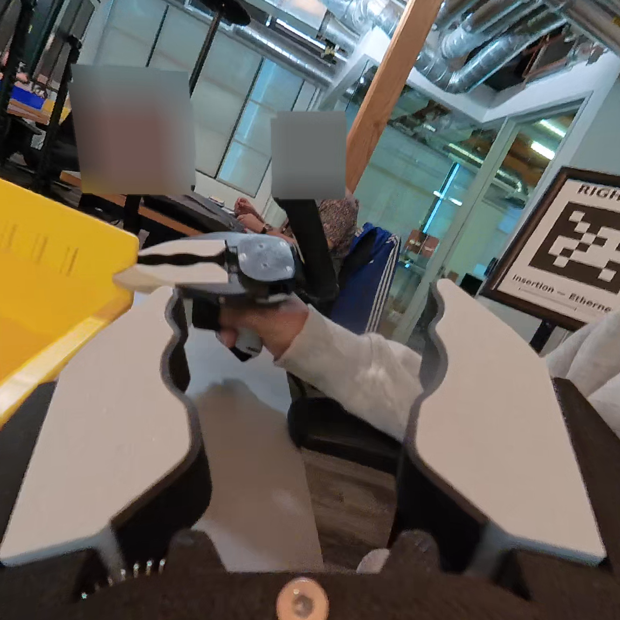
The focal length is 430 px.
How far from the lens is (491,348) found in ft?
0.315

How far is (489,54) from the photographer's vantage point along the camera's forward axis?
11.130 feet

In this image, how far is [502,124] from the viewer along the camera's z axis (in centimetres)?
400.1

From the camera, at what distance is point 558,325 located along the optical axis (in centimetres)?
75.9

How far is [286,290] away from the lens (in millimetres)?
356

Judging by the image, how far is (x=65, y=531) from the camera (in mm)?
61

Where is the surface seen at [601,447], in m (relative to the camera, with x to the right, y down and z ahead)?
(0.050, 0.023, 0.074)

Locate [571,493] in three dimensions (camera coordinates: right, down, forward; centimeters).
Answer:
(4.0, 2.8, 6.6)

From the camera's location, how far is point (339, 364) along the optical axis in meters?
0.398

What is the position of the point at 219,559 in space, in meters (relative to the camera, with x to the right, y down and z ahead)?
(-0.012, 0.034, 0.059)

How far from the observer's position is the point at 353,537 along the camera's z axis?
147.6 centimetres

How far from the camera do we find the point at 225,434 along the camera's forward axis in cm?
33.5
